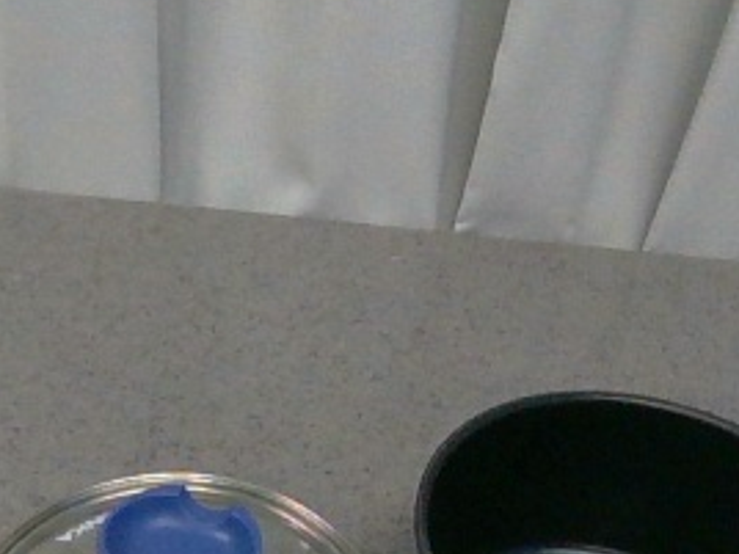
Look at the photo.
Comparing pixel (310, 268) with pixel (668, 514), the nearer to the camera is pixel (668, 514).
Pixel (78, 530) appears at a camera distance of 435 millimetres.
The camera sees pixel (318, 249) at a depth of 699 millimetres.
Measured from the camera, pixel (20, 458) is 500 millimetres away.
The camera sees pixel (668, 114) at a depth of 707 millimetres.
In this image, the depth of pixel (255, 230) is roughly 711 millimetres.
